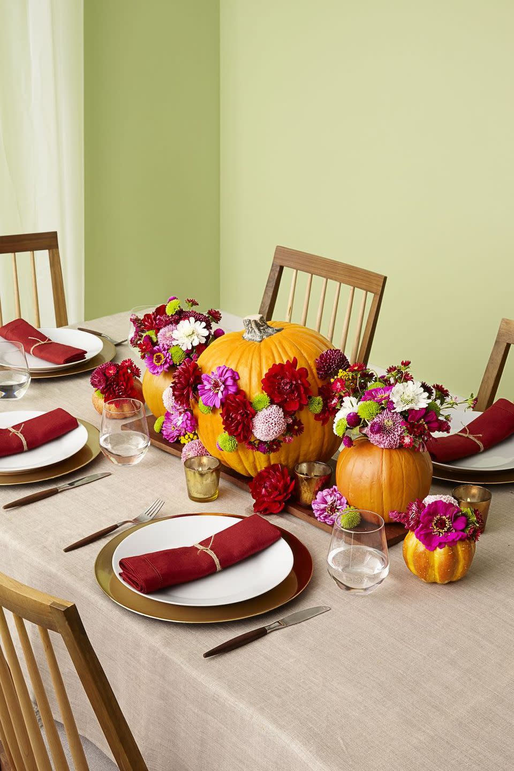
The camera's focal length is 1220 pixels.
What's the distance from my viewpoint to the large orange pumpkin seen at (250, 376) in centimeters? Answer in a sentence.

The large orange pumpkin seen at (250, 376) appears at a camera distance of 209 centimetres.

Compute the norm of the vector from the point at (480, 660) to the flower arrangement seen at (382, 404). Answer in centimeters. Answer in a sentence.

Measured in 3D, the distance from the point at (480, 660) to the flower arrangement seen at (382, 404) is 44 centimetres.

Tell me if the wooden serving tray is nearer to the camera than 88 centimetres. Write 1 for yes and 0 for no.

0

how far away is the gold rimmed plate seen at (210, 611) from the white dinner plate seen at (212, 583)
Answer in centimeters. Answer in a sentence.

In the real scene, the white dinner plate seen at (212, 583) and the gold rimmed plate seen at (210, 611) are separated by 7 centimetres, point to point.

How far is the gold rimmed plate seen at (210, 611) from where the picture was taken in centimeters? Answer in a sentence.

The gold rimmed plate seen at (210, 611) has a depth from the camera of 180 centimetres.

